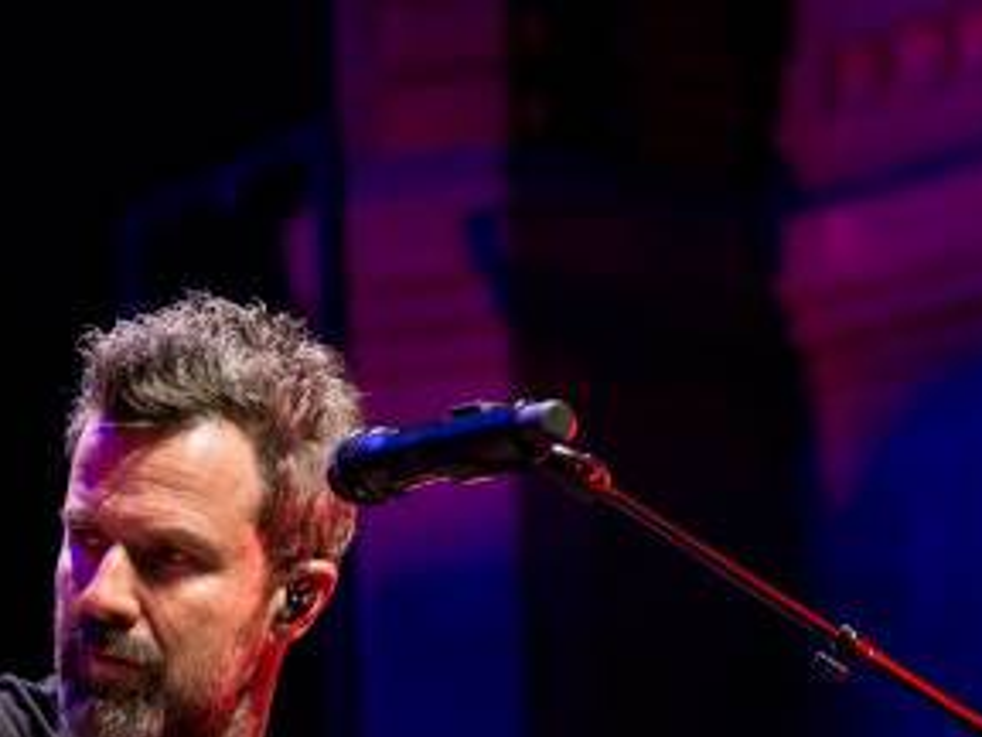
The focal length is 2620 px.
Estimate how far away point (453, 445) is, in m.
2.652
